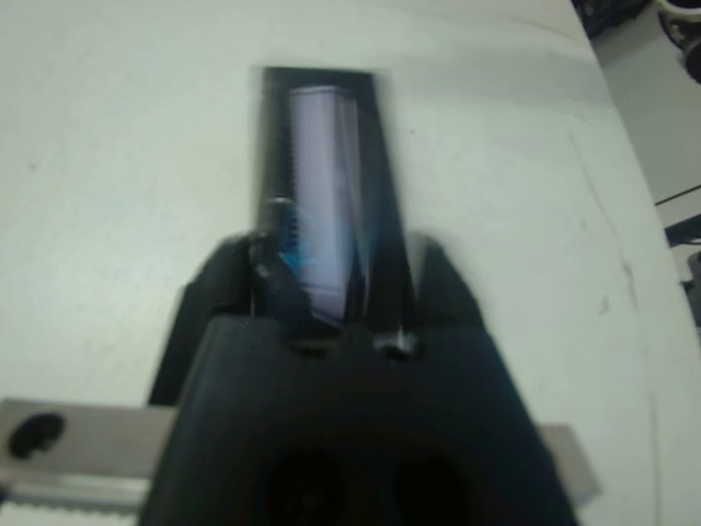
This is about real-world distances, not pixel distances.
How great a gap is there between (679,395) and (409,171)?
18.1 cm

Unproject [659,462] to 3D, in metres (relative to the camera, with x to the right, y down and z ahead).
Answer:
(0.153, 0.092, 0.142)

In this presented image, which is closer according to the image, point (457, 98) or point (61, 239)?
point (61, 239)

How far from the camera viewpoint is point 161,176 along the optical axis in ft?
0.510

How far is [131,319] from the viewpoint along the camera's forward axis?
0.129 metres

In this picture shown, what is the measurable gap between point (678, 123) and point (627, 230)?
744 mm

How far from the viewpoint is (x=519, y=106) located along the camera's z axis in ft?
0.736

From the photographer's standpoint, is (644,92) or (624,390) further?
(644,92)

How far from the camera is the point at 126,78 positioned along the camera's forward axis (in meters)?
0.175

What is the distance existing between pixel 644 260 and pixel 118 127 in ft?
0.988

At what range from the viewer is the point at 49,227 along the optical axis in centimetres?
13.7

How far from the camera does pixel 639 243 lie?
0.192 metres

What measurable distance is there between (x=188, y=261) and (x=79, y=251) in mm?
44

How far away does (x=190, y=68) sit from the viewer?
18.7 centimetres

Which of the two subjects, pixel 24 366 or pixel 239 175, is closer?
pixel 24 366

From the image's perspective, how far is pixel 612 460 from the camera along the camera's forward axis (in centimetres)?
13.9

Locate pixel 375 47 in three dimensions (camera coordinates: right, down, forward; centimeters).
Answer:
(3.0, -15.0, 22.4)
